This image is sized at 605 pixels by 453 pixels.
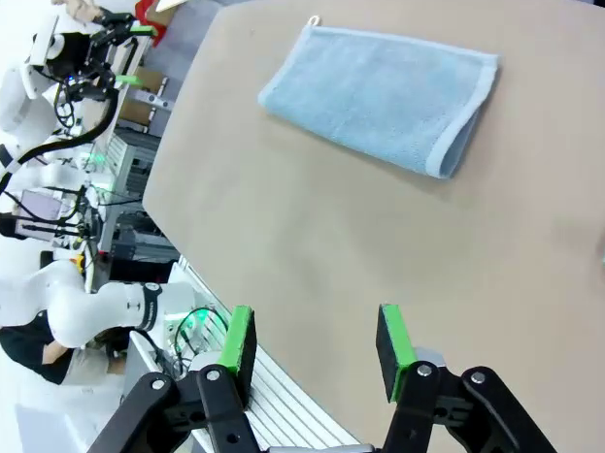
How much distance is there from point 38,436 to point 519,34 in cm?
165.5

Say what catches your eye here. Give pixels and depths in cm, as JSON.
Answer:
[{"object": "blue towel", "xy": [385, 96], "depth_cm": 43.0}]

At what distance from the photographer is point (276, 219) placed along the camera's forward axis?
536 mm

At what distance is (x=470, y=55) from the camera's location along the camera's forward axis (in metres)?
0.35

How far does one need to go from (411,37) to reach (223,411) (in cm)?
47.9

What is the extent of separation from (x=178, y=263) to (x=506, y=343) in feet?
2.98

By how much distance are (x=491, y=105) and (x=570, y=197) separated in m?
0.13

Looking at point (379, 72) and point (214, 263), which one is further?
point (214, 263)

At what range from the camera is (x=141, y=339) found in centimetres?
104.4

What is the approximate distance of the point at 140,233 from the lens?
1955 millimetres

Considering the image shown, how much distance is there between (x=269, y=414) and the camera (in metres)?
0.68

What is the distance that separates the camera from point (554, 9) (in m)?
0.28

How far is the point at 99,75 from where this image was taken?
43.3 centimetres

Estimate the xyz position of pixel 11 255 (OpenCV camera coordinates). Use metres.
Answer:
(-3.074, 0.282, 2.791)

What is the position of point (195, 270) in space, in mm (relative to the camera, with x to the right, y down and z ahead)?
(-212, 86, 675)

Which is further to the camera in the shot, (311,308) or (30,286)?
(30,286)

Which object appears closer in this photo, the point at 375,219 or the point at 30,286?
the point at 375,219

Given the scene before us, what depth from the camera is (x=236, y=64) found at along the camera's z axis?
69.8 cm
